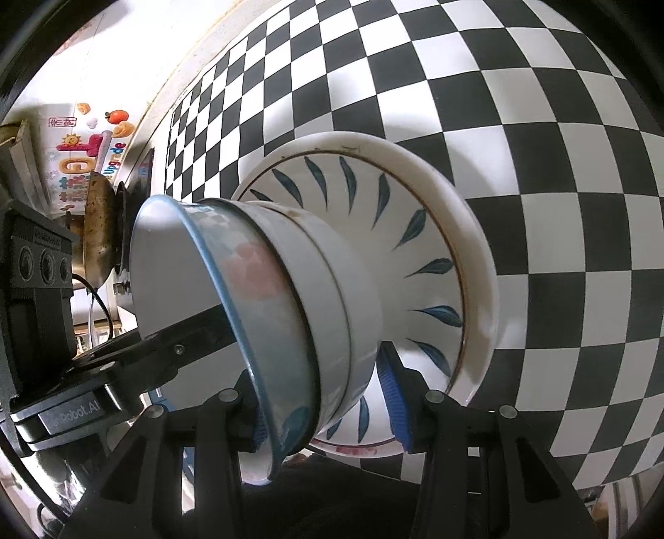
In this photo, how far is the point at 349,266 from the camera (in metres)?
0.100

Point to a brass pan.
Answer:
[100, 233]

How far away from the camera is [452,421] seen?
6.2 cm

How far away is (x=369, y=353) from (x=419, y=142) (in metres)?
0.129

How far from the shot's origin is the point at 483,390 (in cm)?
13.2

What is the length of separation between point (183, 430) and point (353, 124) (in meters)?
0.200

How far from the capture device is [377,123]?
5.95 inches

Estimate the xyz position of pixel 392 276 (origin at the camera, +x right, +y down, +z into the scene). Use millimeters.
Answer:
(33, -2, 135)

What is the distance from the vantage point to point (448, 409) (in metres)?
0.069

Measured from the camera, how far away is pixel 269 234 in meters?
0.079

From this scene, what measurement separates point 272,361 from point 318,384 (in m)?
0.021

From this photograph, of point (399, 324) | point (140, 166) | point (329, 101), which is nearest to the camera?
point (399, 324)

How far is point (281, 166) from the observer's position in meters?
0.144

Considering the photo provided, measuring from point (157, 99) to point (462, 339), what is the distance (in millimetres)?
606

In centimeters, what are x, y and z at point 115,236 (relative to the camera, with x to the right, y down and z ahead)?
(-46.5, -9.4, 40.3)

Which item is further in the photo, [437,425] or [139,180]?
[139,180]

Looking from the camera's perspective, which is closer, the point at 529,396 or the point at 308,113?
the point at 529,396

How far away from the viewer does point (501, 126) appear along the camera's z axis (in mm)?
106
